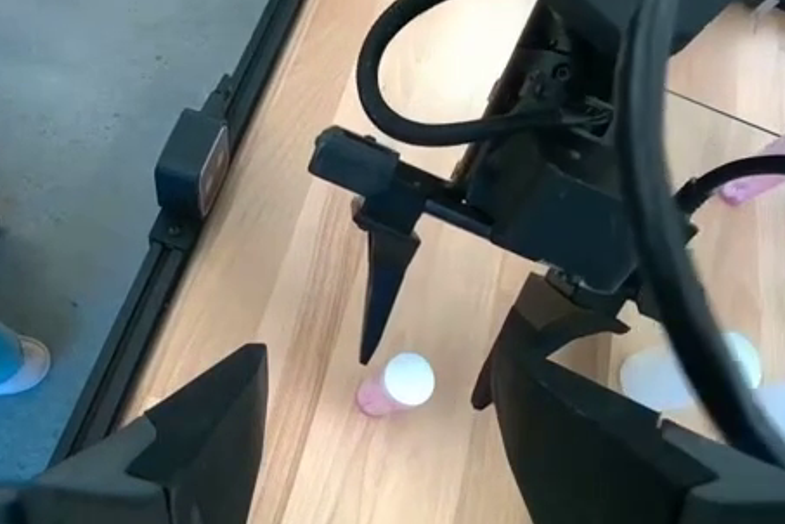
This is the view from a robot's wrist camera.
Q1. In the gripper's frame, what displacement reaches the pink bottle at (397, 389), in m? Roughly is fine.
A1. right by 0.03 / down by 0.09 / forward by 0.14

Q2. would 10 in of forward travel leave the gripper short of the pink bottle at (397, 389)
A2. no

